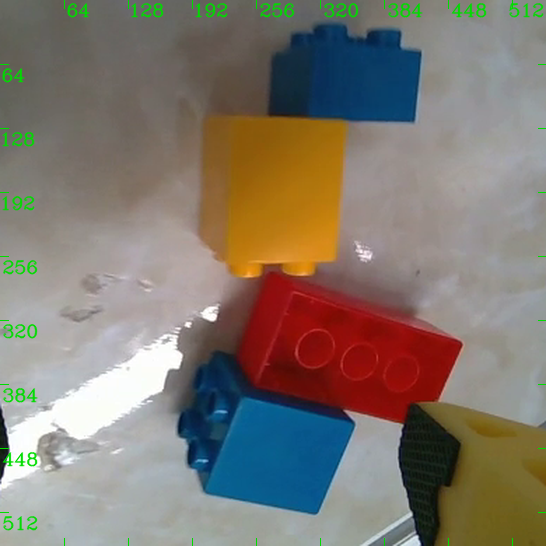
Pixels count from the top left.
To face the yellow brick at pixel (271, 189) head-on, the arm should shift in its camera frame up.
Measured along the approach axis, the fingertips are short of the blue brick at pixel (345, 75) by 75 millimeters.
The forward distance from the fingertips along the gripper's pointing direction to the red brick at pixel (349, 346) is 65 millimeters.
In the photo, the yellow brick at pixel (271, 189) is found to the right of the gripper.
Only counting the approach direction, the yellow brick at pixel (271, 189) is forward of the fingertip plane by 63 millimeters.
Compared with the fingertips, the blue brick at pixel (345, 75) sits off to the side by 36 millimeters right.
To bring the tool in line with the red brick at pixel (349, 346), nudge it right.
